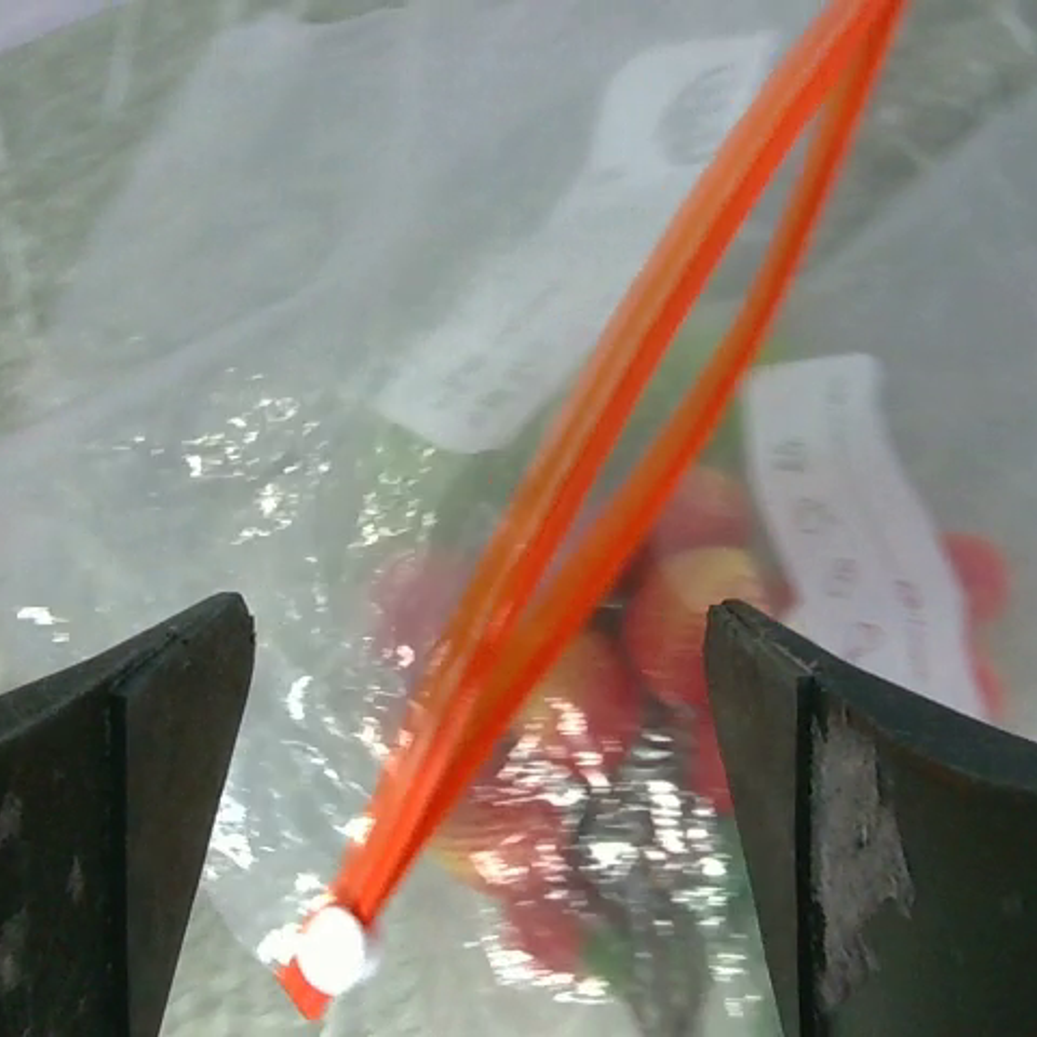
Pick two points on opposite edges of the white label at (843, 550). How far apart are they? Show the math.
Actual span ≈ 4.7 cm
Endpoints: (784, 566), (935, 527)
Span in pixels = √((935 - 784)² + (566 - 527)²) = 156 px
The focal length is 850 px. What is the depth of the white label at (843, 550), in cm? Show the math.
Distance from the camera = focal length · actual span / span in pixels = 850 · 4.7 / 156 = 25.6 cm
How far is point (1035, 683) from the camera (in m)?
0.246
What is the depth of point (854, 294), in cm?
27.7
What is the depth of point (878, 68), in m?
0.286
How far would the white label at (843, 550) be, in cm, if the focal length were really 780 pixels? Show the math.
Distance from the camera = focal length · actual span / span in pixels = 780 · 4.7 / 156 = 23.5 cm
